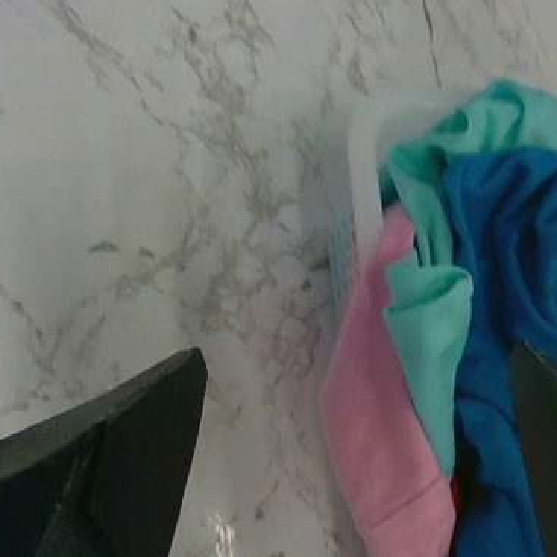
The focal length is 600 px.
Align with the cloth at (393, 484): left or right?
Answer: right
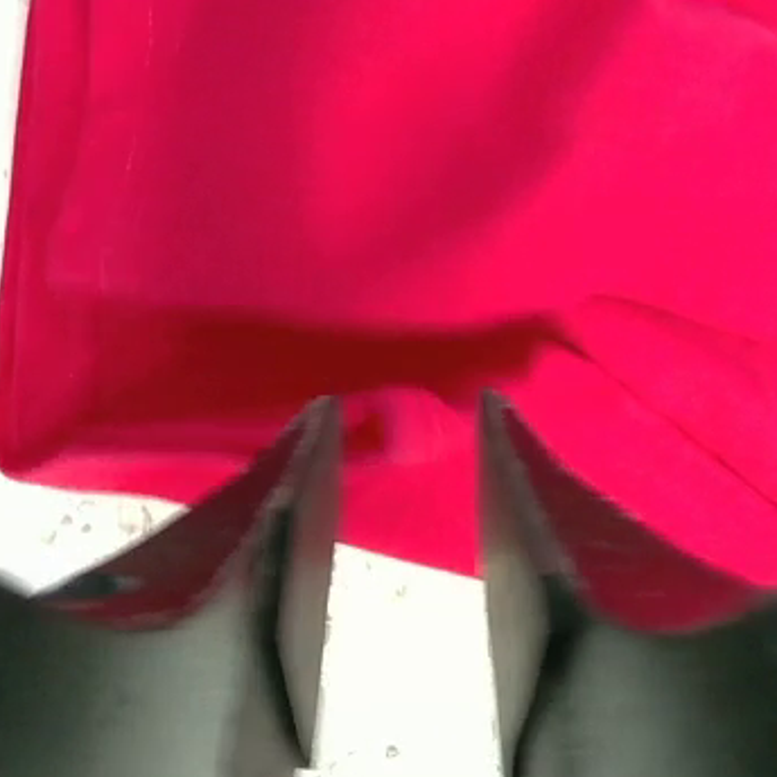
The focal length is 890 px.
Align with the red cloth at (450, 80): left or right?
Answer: right
